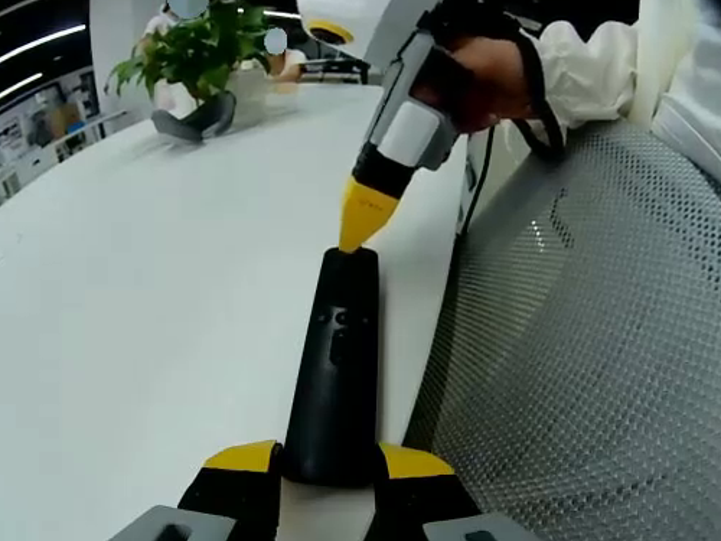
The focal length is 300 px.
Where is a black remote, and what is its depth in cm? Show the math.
Position in the image: (338, 368)
Endpoints: (300, 363), (376, 370)
Size in the image = sqrt((376 - 300)**2 + (370 - 363)**2) = 76 px
Real size ~ 3.6 cm
Distance from the camera = focal length * real size / size in the image = 300 * 3.6 / 76 = 14.2 cm
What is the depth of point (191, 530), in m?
0.048
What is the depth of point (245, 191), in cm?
30.6
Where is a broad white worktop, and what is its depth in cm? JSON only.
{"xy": [100, 354], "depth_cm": 15.2}
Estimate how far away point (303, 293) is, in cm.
19.3
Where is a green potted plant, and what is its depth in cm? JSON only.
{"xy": [193, 51], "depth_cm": 40.6}
